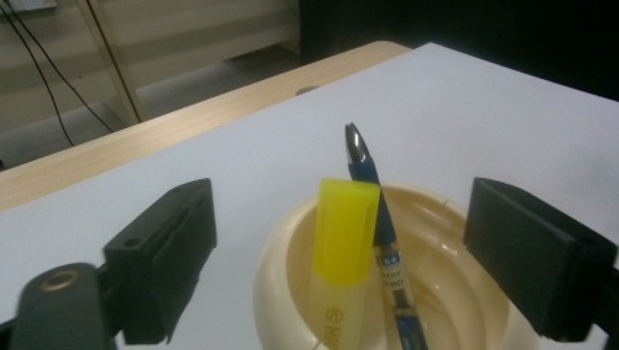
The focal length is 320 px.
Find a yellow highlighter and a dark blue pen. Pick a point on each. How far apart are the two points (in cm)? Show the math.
Yellow highlighter: at (349, 197), depth ≈ 12.1 cm
Dark blue pen: at (362, 166), depth ≈ 13.2 cm
Gap across the image ≈ 1.4 cm
Depth gap = 13.2 - 12.1 = 1.1 cm
Distance = √(gap across the image² + depth gap²) = √(1.4² + 1.1²) = 1.8 cm
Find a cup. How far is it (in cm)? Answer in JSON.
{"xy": [472, 318], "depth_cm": 14.3}
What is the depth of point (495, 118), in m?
0.365
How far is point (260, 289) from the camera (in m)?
0.112
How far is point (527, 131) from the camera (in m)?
0.346
